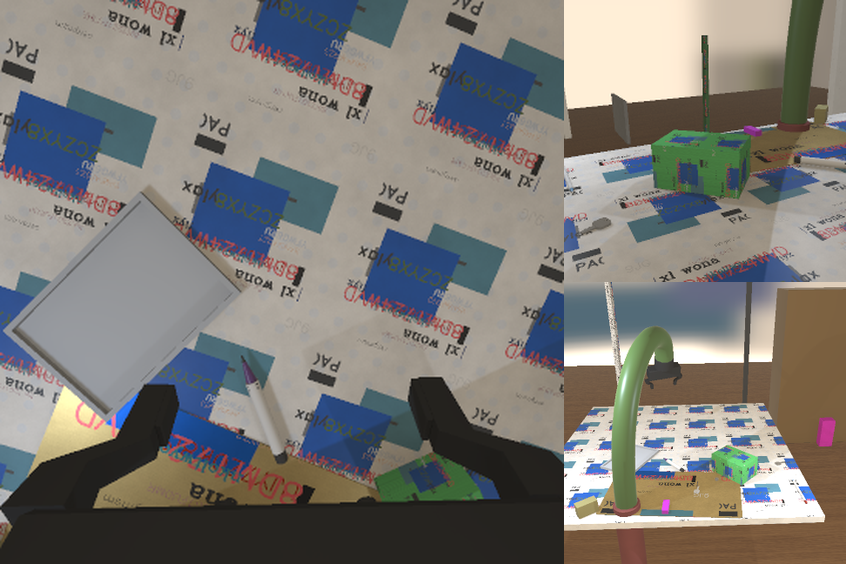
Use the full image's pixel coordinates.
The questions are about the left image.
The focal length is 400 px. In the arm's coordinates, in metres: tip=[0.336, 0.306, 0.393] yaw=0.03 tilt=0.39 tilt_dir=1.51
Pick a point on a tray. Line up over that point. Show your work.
Tray: at (122, 308)
Spot straight below the gripper: (279, 277)
Gap right in the image ≈ -0.172 m
Gap up in the image ≈ -0.027 m
Image right, in the arm's axes = (cos(yaw), sin(yaw)) = (cos(0.03), sin(0.03)) = (1.000, 0.030)
Image up, in the arm's axes = (-sin(yaw), cos(yaw)) = (-0.030, 1.000)
Move = gap right * image right + gap up * image up = -0.172 * (1.000, 0.030) + (-0.027) * (-0.030, 1.000) = (-0.171, -0.032) m
Goal = tip + move = (0.336, 0.306) + (-0.171, -0.032) = (0.165, 0.274) m
Length of the move = sqrt((-0.171)^2 + (-0.032)^2) = 0.174 m
Lined up before moving (within 0.02 m)? 0.174 >= 0.02, so no
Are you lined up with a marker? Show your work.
Marker: at (265, 414)
Spot straight below the gripper: (279, 277)
Gap right in the image ≈ -0.022 m
Gap up in the image ≈ -0.151 m
Image right, in the arm's axes = (cos(yaw), sin(yaw)) = (cos(0.03), sin(0.03)) = (1.000, 0.030)
Image up, in the arm's axes = (-sin(yaw), cos(yaw)) = (-0.030, 1.000)
Move = gap right * image right + gap up * image up = -0.022 * (1.000, 0.030) + (-0.151) * (-0.030, 1.000) = (-0.017, -0.152) m
Goal = tip + move = (0.336, 0.306) + (-0.017, -0.152) = (0.319, 0.154) m
Length of the move = sqrt((-0.017)^2 + (-0.152)^2) = 0.153 m
Lined up (within 0.02 m)? 0.153 >= 0.02, so no
